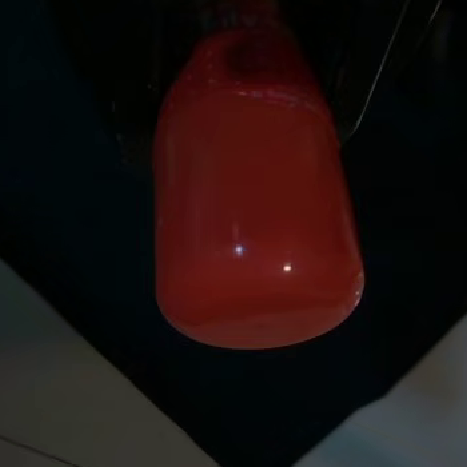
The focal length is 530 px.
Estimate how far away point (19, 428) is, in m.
0.809
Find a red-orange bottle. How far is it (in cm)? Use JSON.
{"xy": [252, 230], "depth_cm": 6.2}
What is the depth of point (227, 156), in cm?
6.5
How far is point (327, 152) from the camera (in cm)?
6.8
